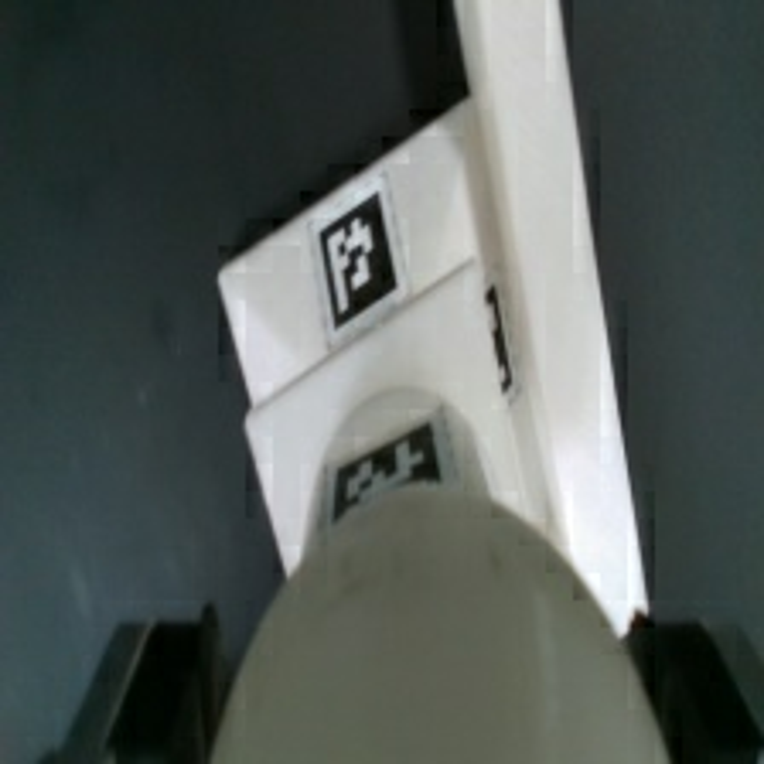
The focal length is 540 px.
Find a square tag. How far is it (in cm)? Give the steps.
Pixel: (356, 240)
Opposite edges: (323, 265), (397, 254)
Size in the image = sqrt((397 - 323)**2 + (265 - 254)**2) = 75 px
Real size ~ 2.3 cm
Distance = focal length * real size / size in the image = 540 * 2.3 / 75 = 16.6 cm
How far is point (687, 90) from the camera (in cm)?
17.7
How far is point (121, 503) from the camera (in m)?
0.188
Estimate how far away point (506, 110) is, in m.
0.145
